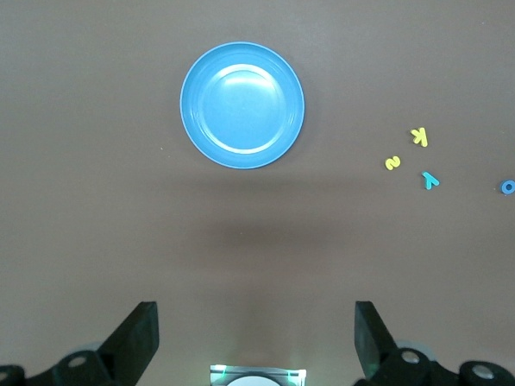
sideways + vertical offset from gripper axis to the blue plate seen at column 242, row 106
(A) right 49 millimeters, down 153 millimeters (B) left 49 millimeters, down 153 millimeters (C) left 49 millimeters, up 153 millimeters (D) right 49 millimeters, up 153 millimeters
C
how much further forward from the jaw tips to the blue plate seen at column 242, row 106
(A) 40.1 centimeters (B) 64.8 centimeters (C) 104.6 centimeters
A
